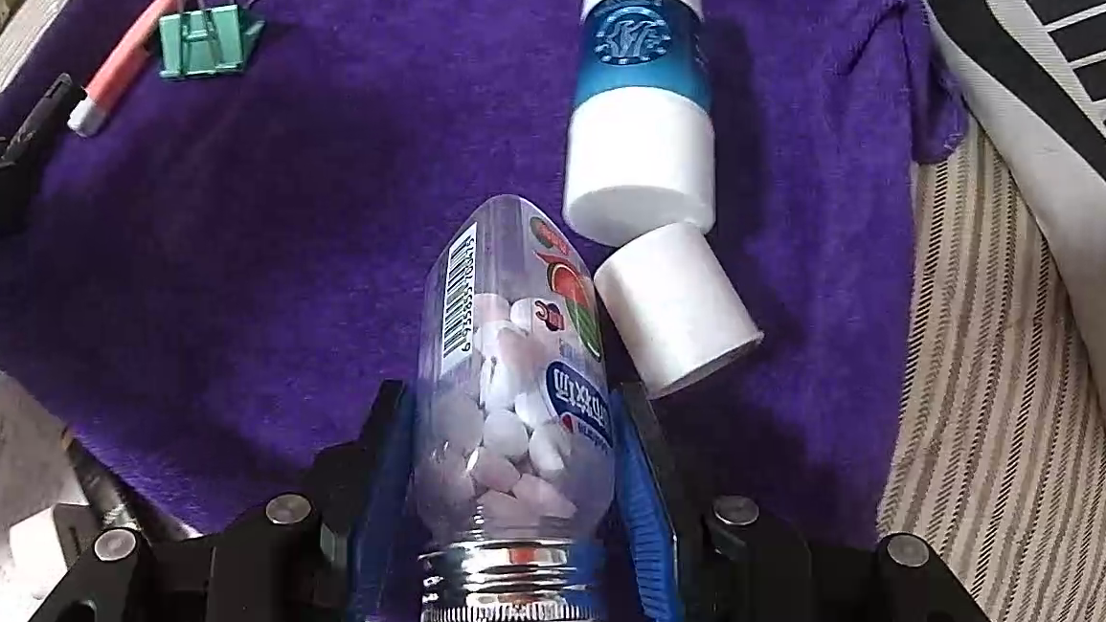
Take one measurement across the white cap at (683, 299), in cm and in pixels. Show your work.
Actual size ≈ 2.6 cm
Edges: (619, 336), (726, 276)
Apparent size = √((726 − 619)² + (336 − 276)²) = 123 px
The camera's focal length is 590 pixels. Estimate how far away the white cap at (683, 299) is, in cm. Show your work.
Distance = focal length × actual size / apparent size = 590 × 2.6 / 123 = 12.5 cm
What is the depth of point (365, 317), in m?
0.154
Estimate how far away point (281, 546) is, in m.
0.067
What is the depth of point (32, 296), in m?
0.175
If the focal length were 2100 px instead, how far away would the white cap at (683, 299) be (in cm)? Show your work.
Distance = focal length × actual size / apparent size = 2100 × 2.6 / 123 = 44.4 cm
